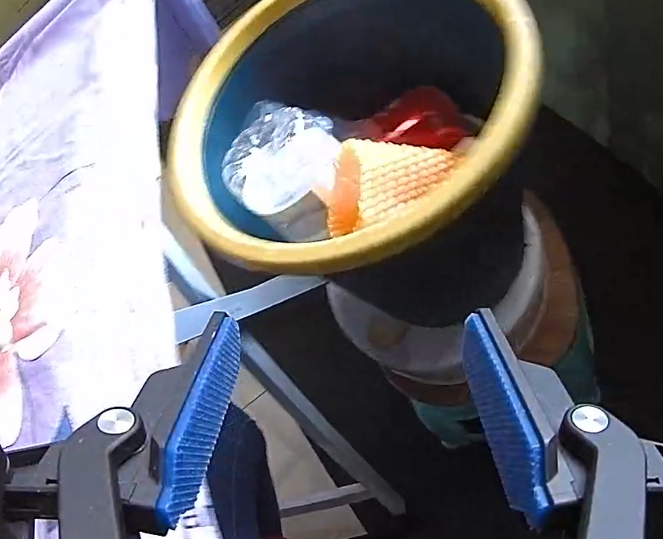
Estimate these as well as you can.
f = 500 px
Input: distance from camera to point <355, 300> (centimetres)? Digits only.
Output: 49.0
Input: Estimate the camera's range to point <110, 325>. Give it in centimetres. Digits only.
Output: 22.4
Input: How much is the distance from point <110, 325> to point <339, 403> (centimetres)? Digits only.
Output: 71.5
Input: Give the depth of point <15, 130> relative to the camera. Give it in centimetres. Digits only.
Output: 36.2
